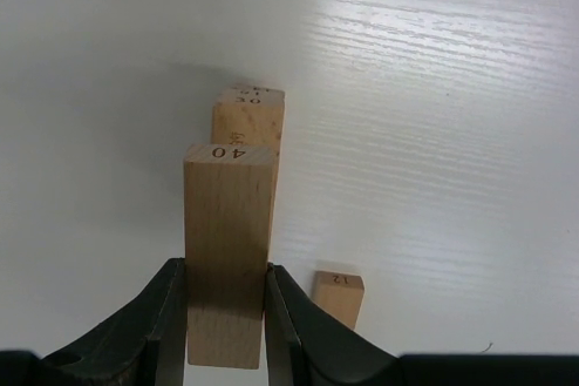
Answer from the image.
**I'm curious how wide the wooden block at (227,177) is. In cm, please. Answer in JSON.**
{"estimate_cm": 2.3}

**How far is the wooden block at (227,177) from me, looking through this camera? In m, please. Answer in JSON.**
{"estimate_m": 0.121}

